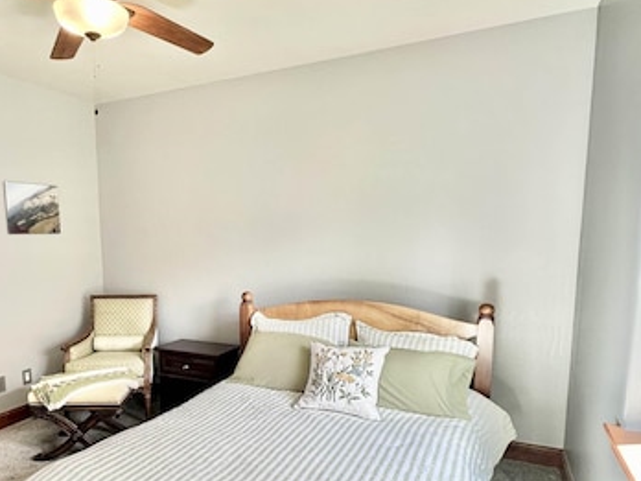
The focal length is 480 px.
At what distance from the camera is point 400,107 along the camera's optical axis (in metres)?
3.37

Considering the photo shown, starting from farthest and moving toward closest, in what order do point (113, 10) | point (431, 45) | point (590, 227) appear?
point (431, 45)
point (590, 227)
point (113, 10)

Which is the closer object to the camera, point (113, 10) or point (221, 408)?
point (113, 10)

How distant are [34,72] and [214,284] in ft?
6.80

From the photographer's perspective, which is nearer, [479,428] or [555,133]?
[479,428]

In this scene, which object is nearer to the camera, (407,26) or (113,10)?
(113,10)

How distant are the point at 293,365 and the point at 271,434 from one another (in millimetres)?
705

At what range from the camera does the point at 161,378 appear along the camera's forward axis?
3.62 meters

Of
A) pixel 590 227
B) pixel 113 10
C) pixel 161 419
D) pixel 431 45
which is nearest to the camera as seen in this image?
pixel 113 10

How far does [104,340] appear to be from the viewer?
366cm

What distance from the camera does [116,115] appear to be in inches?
164

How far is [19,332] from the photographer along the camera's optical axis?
341cm

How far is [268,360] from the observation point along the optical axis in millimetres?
2857

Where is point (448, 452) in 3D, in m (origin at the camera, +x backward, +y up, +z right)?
(-2.02, -0.89, 0.52)

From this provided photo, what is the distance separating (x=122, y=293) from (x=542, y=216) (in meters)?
3.33

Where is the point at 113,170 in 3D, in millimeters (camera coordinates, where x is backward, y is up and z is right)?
(-4188, 621, -1894)

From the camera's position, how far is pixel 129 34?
286cm

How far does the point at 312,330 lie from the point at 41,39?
244 cm

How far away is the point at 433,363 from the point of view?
8.56 ft

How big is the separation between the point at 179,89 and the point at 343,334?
2425mm

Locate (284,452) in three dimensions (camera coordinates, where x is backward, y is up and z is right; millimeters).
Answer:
(-1919, -891, -159)

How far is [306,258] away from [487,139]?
137 centimetres

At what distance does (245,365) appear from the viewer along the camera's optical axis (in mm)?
2902
